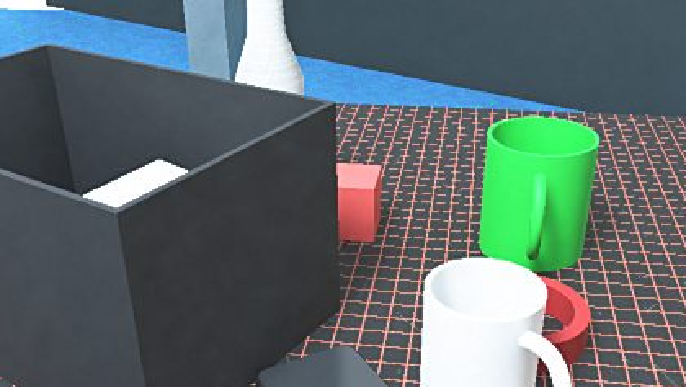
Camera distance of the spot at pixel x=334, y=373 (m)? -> Depth: 0.547 m.
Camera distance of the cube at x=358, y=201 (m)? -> Depth: 0.718 m.
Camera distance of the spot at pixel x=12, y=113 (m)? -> Depth: 0.689 m.
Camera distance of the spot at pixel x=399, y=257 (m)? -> Depth: 0.707 m.
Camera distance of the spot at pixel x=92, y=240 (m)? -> Depth: 0.431 m.
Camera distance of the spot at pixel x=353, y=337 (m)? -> Depth: 0.599 m.
